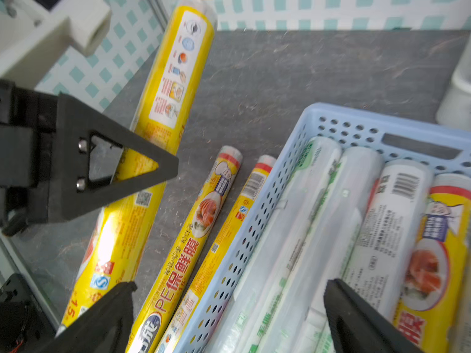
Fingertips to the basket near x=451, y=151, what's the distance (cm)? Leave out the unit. 27.6
